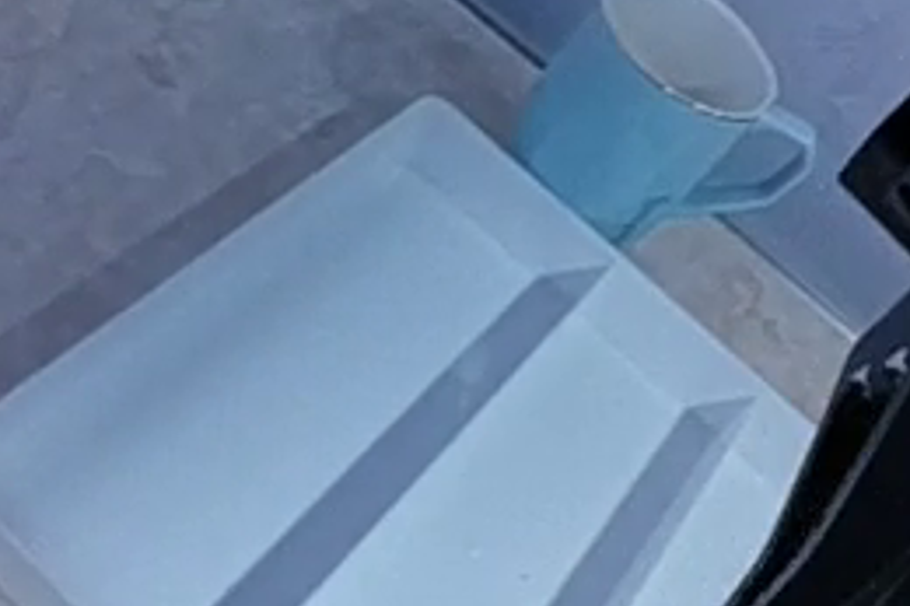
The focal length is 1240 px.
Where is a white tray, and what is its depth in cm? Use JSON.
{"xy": [393, 499], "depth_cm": 41.7}
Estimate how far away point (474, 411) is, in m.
0.458
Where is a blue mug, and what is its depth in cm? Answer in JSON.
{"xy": [652, 124], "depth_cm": 46.5}
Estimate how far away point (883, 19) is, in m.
0.612
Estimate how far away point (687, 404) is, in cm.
51.2
